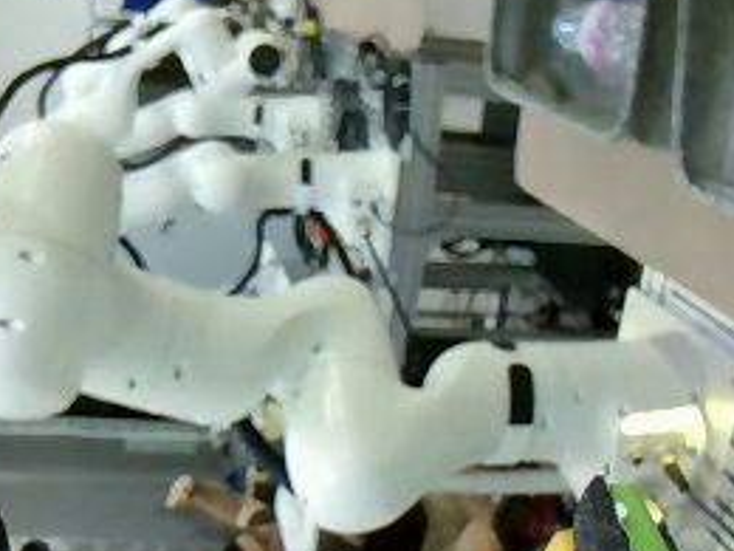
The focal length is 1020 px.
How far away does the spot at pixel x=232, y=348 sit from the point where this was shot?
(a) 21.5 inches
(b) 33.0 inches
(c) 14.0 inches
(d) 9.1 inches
b
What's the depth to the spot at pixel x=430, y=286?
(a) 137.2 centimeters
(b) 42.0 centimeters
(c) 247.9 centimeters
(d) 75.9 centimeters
c
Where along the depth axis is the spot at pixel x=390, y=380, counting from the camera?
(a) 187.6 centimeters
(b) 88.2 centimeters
b
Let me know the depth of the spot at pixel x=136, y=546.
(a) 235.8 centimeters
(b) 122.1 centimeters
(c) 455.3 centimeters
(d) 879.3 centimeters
c
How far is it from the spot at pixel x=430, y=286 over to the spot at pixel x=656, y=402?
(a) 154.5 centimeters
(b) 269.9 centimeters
a
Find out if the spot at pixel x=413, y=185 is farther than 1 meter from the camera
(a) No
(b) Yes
b
